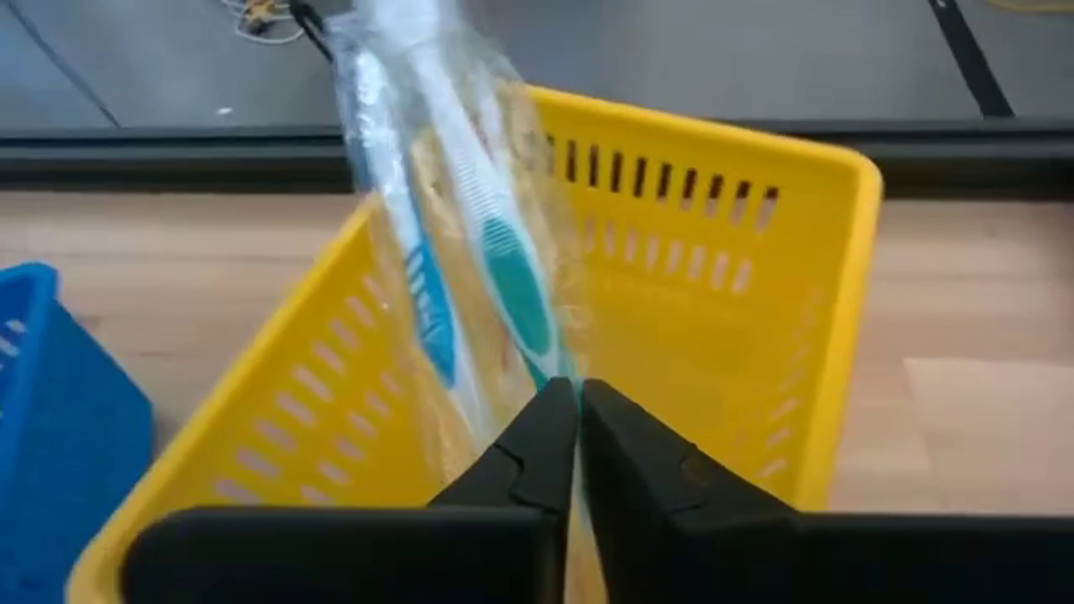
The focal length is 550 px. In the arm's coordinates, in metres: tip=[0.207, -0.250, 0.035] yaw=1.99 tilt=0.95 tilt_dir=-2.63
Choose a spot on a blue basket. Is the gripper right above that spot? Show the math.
Blue basket: pixel (76, 420)
Going straight down, the gripper lands at: (597, 471)
Error right in the picture ≈ -0.124 m
Error up in the picture ≈ 0.005 m
Picture right, in the arm's axes = (cos(yaw), sin(yaw)) = (cos(1.99), sin(1.99)) = (-0.407, 0.913)
Picture up, in the arm's axes = (-sin(yaw), cos(yaw)) = (-0.913, -0.407)
Move = error right × picture right + error up × picture up = -0.124 × (-0.407, 0.913) + 0.005 × (-0.913, -0.407) = (0.046, -0.115) m
New position = tip + move = (0.207, -0.250) + (0.046, -0.115) = (0.253, -0.365) m
Length of the move = √(0.046² + (-0.115)²) = 0.124 m
Lined up (within 0.02 m)? 0.124 ≥ 0.02, so no
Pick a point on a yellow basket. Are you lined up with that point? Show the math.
Yellow basket: pixel (725, 212)
Going straight down, the gripper lands at: (597, 471)
Error right in the picture ≈ 0.041 m
Error up in the picture ≈ 0.060 m
Picture right, in the arm's axes = (cos(yaw), sin(yaw)) = (cos(1.99), sin(1.99)) = (-0.407, 0.913)
Picture up, in the arm's axes = (-sin(yaw), cos(yaw)) = (-0.913, -0.407)
Move = error right × picture right + error up × picture up = 0.041 × (-0.407, 0.913) + 0.060 × (-0.913, -0.407) = (-0.071, 0.013) m
New position = tip + move = (0.207, -0.250) + (-0.071, 0.013) = (0.136, -0.237) m
Length of the move = √((-0.071)² + 0.013²) = 0.072 m
Lined up (within 0.02 m)? 0.072 ≥ 0.02, so no
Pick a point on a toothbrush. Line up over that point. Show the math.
Toothbrush: pixel (445, 346)
Going straight down, the gripper lands at: (597, 471)
Error right in the picture ≈ -0.026 m
Error up in the picture ≈ 0.007 m
Picture right, in the arm's axes = (cos(yaw), sin(yaw)) = (cos(1.99), sin(1.99)) = (-0.407, 0.913)
Picture up, in the arm's axes = (-sin(yaw), cos(yaw)) = (-0.913, -0.407)
Move = error right × picture right + error up × picture up = -0.026 × (-0.407, 0.913) + 0.007 × (-0.913, -0.407) = (0.004, -0.027) m
New position = tip + move = (0.207, -0.250) + (0.004, -0.027) = (0.211, -0.277) m
Length of the move = √(0.004² + (-0.027)²) = 0.027 m
Lined up before the move (within 0.02 m)? 0.027 ≥ 0.02, so no
